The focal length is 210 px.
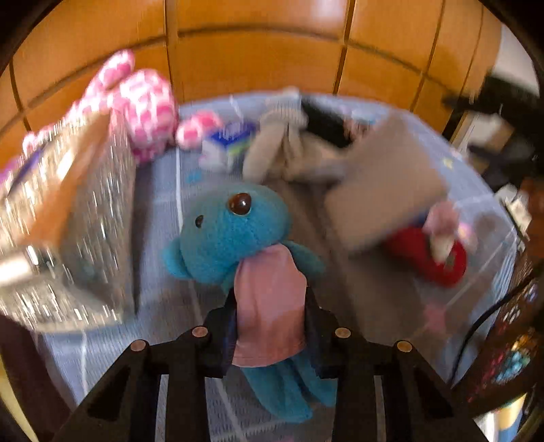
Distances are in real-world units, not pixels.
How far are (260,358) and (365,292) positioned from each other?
0.093 meters

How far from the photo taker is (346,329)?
7.5cm

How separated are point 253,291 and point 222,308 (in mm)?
17

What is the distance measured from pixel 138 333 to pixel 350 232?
175 millimetres

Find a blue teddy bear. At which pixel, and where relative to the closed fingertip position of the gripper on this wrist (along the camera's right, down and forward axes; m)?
(235, 235), offset (-0.016, -0.036, -0.033)

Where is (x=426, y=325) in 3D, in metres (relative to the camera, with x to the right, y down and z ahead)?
(0.124, 0.071, 0.121)

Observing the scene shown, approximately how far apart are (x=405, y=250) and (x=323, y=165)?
0.108 metres

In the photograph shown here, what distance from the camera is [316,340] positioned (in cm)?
7.4

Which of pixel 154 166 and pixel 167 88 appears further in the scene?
pixel 154 166

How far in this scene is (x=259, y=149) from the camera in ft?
0.662

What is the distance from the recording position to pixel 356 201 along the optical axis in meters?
0.161

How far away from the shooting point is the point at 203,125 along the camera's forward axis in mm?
210

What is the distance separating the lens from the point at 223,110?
0.300m

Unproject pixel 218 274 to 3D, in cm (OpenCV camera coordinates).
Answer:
(-2.7, 1.9, 10.6)

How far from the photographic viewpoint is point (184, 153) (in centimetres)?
22.4

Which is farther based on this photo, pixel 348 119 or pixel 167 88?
pixel 348 119

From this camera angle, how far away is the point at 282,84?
389mm

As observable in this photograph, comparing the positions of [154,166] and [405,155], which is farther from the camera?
[154,166]
